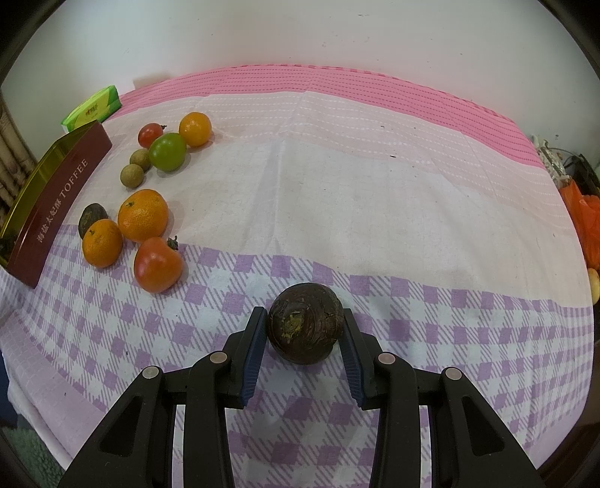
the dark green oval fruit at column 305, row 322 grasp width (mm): 36
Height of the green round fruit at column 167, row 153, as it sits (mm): 31
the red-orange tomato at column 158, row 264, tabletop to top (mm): 27
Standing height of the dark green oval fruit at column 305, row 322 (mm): 26
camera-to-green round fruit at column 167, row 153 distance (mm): 166
